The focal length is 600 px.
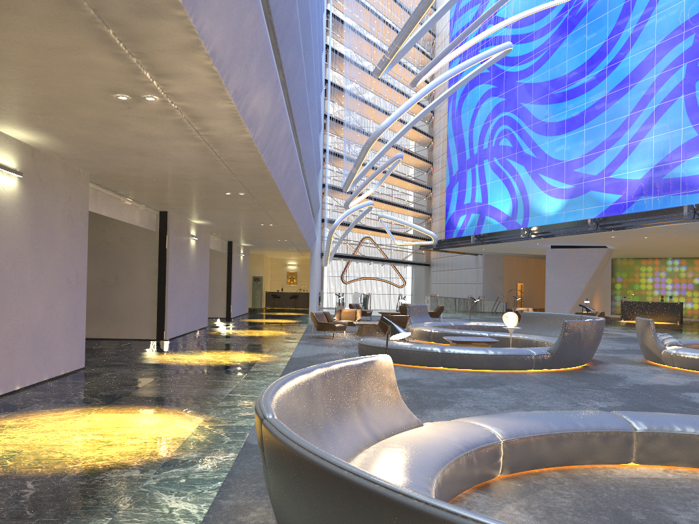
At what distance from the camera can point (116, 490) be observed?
4496 mm

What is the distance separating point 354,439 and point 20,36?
4040 mm

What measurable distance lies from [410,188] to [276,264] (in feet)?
71.5

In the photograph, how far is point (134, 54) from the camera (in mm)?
5070

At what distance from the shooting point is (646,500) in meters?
4.50

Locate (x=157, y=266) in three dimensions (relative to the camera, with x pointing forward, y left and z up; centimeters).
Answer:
(1608, 511, 43)

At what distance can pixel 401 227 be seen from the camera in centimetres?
5581

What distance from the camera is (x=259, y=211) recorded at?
15781 millimetres

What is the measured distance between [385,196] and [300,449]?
51.7 metres

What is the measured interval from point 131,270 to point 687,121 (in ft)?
70.0

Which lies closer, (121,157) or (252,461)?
(252,461)

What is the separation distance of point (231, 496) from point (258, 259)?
35510mm

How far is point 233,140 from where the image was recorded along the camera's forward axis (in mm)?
8035

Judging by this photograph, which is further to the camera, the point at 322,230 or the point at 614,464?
the point at 322,230

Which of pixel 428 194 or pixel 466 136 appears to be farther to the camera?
pixel 428 194

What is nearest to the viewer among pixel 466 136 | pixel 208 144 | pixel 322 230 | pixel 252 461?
pixel 252 461

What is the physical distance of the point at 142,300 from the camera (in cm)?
1606

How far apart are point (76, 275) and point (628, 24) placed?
26.1 meters

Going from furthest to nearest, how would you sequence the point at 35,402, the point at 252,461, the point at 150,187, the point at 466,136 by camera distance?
the point at 466,136
the point at 150,187
the point at 35,402
the point at 252,461

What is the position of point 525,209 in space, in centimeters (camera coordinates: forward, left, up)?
(3356, -975, 408)

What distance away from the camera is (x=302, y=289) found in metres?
43.8

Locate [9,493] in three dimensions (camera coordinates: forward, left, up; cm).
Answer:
(437, 245, -153)

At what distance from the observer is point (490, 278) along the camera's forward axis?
4702 cm
